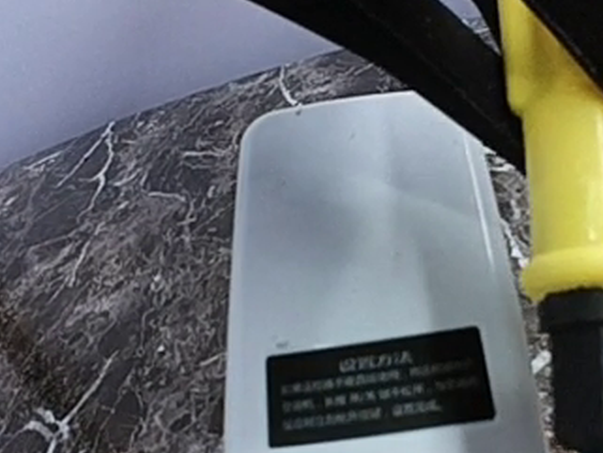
What distance separates the white remote control at (369, 294) from the camera in cm? Answer "absent" if you can't see it.
Answer: roughly 11.3cm
